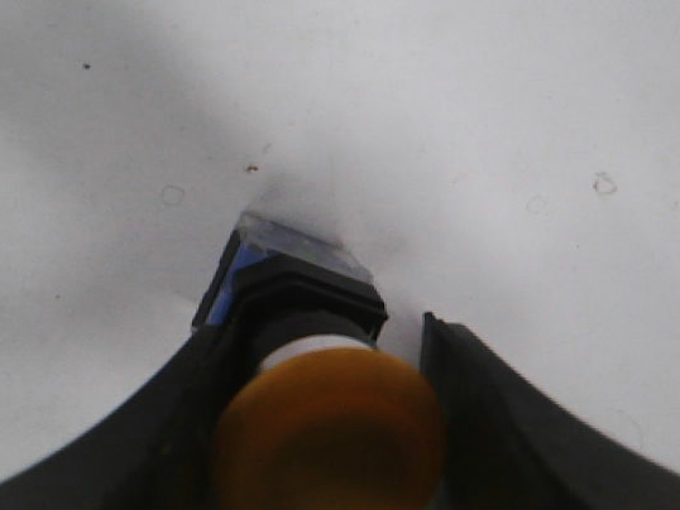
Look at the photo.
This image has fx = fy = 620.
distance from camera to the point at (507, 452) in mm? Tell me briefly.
The scene depth at the point at (507, 452) is 75 mm.
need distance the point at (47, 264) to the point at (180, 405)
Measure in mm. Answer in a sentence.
The segment joining the point at (47, 264) and the point at (180, 405) has a length of 80 mm.
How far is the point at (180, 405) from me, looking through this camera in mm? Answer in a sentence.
Measured from the camera, the point at (180, 405) is 85 mm away.
